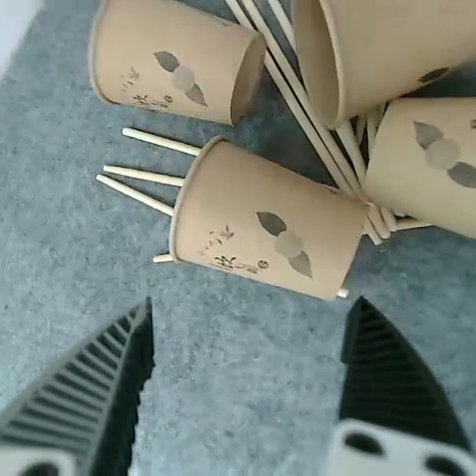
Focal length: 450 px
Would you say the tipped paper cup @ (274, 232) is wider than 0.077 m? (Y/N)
N.
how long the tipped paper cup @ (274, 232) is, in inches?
About 3.5 in.
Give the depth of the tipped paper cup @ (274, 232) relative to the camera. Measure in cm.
About 21.4 cm.
